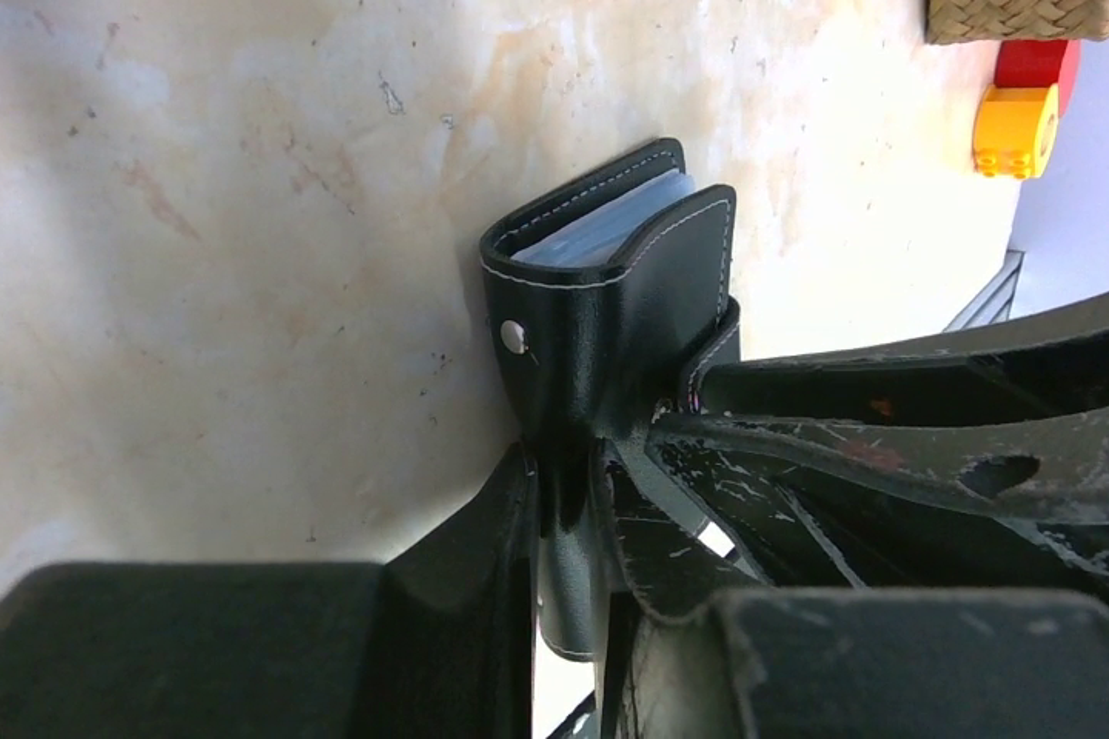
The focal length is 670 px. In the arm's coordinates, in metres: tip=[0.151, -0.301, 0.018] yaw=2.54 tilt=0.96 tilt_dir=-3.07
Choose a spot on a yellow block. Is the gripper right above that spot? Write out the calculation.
Yellow block: at (1015, 123)
Going straight down, the gripper lands at: (530, 443)
Offset right in the picture ~ 0.365 m
Offset up in the picture ~ 0.077 m
Picture right, in the arm's axes = (cos(yaw), sin(yaw)) = (cos(2.54), sin(2.54)) = (-0.824, 0.566)
Picture up, in the arm's axes = (-sin(yaw), cos(yaw)) = (-0.566, -0.824)
Move = offset right * picture right + offset up * picture up = 0.365 * (-0.824, 0.566) + 0.077 * (-0.566, -0.824) = (-0.344, 0.143) m
New position = tip + move = (0.151, -0.301) + (-0.344, 0.143) = (-0.193, -0.158) m
Length of the move = sqrt((-0.344)**2 + 0.143**2) = 0.373 m
Lined up (within 0.02 m)? 0.373 >= 0.02, so no
